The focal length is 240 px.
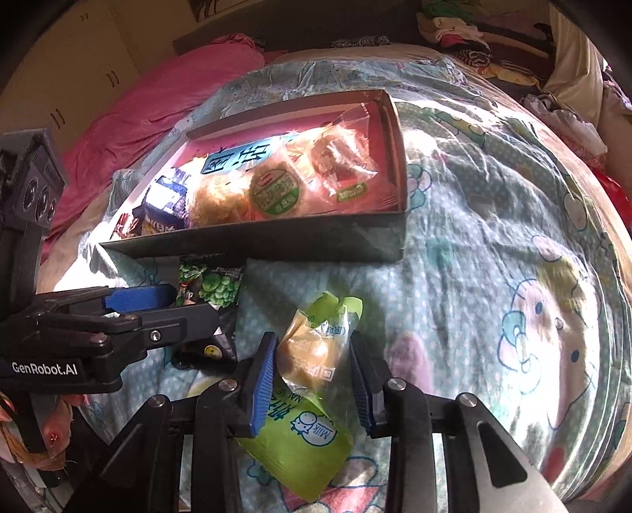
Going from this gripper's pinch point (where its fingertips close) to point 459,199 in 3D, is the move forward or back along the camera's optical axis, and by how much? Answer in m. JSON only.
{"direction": "forward", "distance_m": 0.025}

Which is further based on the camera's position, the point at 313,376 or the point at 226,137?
the point at 226,137

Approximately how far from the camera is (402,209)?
111 millimetres

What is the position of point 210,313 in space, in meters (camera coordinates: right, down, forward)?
(-0.055, 0.020, 0.120)

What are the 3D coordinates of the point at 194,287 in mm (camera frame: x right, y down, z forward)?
(-73, 7, 138)

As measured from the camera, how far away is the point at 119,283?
0.175m

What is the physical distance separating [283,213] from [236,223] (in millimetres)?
27

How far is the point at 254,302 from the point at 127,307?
0.101 metres

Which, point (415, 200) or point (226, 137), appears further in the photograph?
point (226, 137)

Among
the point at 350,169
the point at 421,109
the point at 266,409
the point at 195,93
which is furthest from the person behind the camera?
the point at 195,93

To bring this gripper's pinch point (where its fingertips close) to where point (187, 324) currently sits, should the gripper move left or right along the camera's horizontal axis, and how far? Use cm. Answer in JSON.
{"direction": "left", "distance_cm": 6.4}

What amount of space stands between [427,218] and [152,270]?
222mm

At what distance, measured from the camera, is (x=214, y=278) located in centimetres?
13.9

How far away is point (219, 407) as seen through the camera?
0.065 meters

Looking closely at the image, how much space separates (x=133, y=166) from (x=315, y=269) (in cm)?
62.2

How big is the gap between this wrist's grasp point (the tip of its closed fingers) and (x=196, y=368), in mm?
77

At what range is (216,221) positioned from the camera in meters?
0.147

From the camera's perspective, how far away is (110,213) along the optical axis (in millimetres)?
292

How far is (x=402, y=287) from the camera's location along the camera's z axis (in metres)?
0.125

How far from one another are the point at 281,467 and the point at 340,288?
96mm

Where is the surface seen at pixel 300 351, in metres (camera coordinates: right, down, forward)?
(-0.005, 0.032, 0.101)

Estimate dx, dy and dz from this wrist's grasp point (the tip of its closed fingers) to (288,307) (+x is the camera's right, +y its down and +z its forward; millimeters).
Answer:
(-15, -19, 4)

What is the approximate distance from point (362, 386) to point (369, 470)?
0.049 meters

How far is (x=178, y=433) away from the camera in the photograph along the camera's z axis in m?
0.060

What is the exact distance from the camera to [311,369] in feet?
0.318

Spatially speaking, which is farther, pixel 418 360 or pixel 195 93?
pixel 195 93

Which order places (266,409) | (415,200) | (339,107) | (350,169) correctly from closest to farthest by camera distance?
(266,409), (350,169), (415,200), (339,107)
